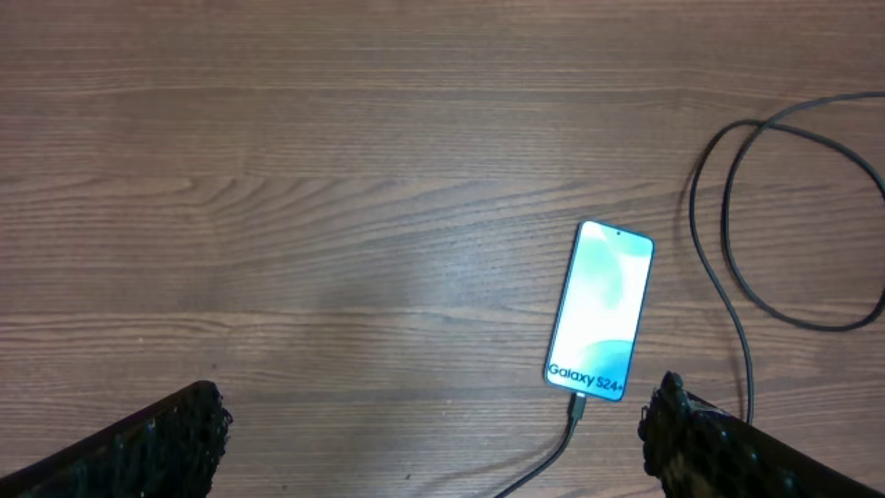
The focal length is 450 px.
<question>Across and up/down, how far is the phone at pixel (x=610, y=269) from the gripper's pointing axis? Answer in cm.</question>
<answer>right by 16 and down by 13</answer>
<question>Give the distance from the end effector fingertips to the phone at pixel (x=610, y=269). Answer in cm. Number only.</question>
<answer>36</answer>
